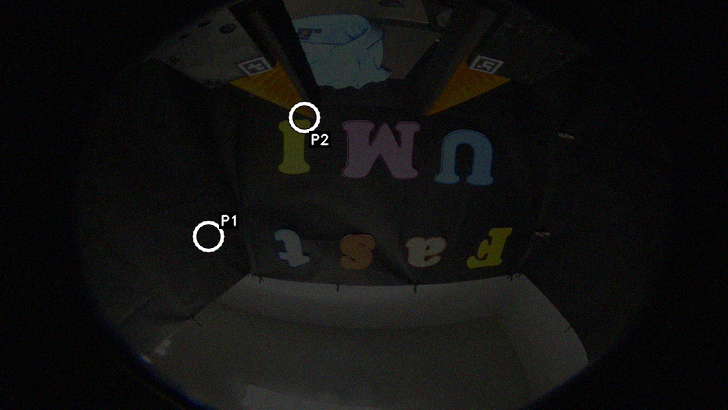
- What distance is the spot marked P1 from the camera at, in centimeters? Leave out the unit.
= 83.1
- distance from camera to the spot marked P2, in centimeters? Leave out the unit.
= 81.2
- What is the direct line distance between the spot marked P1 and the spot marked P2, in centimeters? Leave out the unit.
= 83.8
